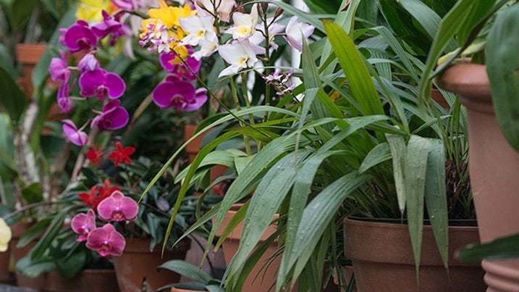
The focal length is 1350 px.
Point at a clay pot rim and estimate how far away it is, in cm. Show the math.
Pixel: (402, 243)
Edge pixels: (343, 240), (477, 242)
Apparent size = √((477 - 343)² + (242 - 240)²) = 134 px
Real size ≈ 17.3 cm
Distance from the camera = focal length × real size / apparent size = 1350 × 17.3 / 134 = 174.3 cm
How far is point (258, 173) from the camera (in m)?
1.771
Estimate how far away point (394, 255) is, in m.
1.741
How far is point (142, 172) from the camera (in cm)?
235.1
